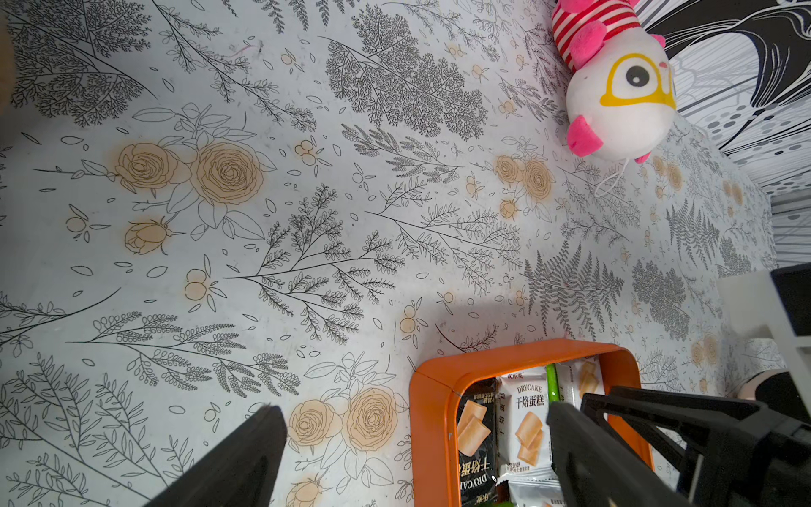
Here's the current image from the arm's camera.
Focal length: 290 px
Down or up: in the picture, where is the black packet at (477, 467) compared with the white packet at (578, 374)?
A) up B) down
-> B)
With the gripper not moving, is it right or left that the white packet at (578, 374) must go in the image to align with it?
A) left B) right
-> A)
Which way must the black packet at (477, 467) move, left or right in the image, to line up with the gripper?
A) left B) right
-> A)
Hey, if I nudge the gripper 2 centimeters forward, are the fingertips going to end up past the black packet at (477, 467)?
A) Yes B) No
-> B)
